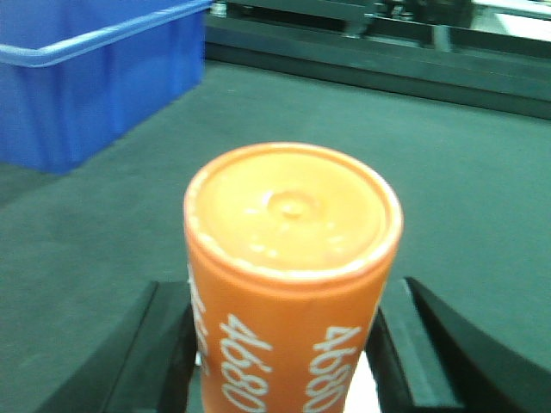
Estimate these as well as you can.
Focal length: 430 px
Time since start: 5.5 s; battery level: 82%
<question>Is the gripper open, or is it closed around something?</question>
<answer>Closed around an object</answer>
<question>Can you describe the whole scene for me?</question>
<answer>A shiny orange cylinder with pale printed digits on its side stands out in the foreground, with dark gripper fingers on either side of it. Behind it is a flat, dark grey-green surface with a blue plastic bin at the upper left. A dark rail or frame runs along the far edge.</answer>
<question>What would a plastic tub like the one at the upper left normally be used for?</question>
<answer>It is normally used for holding or carrying loose items.</answer>
<question>Please tell me whether the bin located at (95, 86) or the orange capacitor located at (294, 258) is farther from the camera.</question>
<answer>the bin</answer>
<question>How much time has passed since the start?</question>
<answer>5.5 s</answer>
